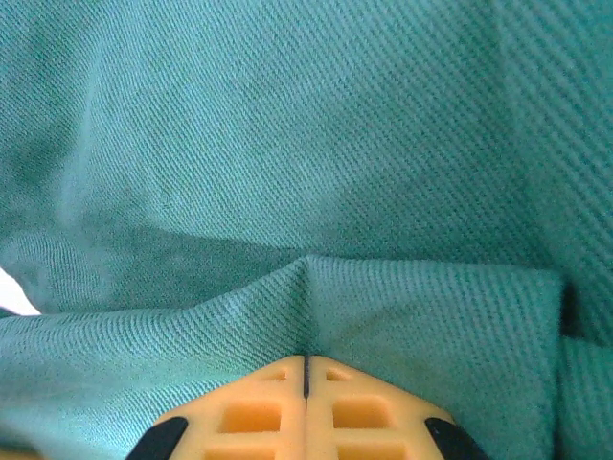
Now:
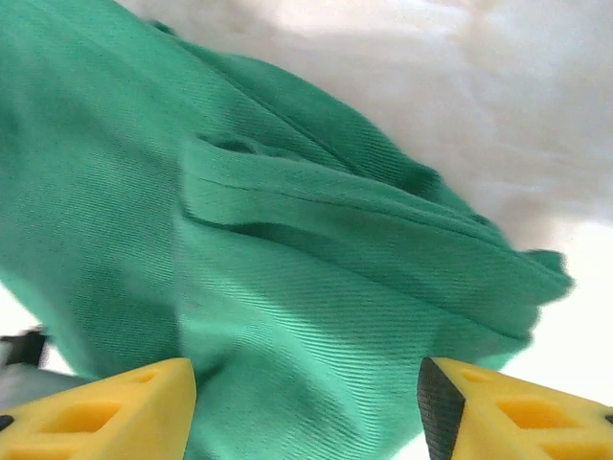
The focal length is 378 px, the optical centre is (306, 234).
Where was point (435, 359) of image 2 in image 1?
on the gripper
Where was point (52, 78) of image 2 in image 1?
out of view
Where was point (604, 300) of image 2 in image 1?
out of view
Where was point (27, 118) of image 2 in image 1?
out of view
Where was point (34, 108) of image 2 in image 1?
out of view
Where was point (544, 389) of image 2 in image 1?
on the gripper
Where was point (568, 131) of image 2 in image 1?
out of view
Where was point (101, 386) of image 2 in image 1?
on the gripper
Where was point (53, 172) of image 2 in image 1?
out of view
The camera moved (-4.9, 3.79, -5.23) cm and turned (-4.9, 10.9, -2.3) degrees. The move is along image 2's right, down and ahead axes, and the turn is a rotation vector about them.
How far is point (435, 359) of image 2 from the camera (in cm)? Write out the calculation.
Match in image 1: it moves with the camera, so can't triangulate
Depth: about 8.7 cm
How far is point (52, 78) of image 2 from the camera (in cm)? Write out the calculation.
Match in image 1: out of view, so can't triangulate
Depth: about 18.4 cm
